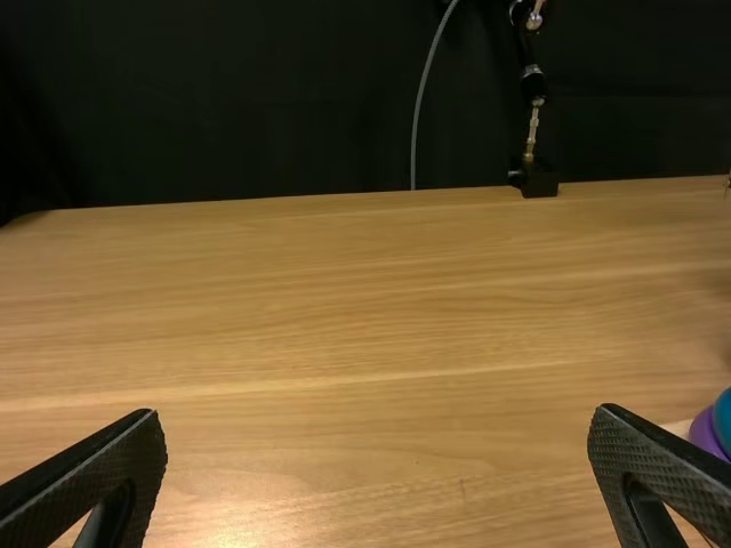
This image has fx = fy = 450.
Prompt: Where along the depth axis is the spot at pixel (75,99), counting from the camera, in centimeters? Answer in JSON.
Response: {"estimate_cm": 60.7}

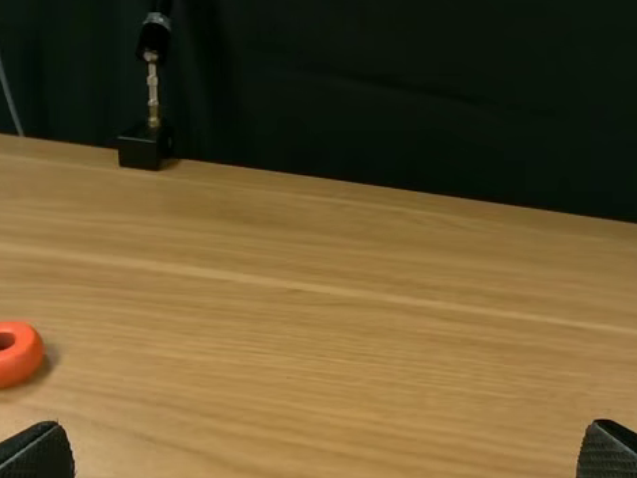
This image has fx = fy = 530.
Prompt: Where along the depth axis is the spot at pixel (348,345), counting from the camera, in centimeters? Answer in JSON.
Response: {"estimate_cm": 36.3}

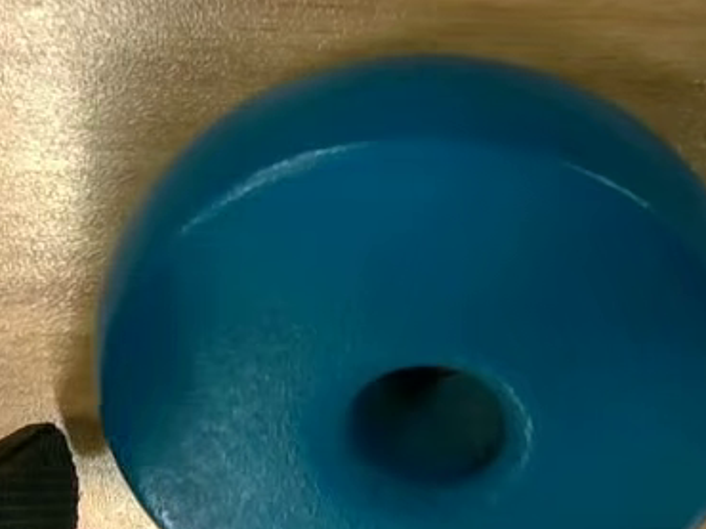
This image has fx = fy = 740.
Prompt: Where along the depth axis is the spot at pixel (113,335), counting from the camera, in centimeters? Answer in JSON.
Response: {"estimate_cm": 7.3}

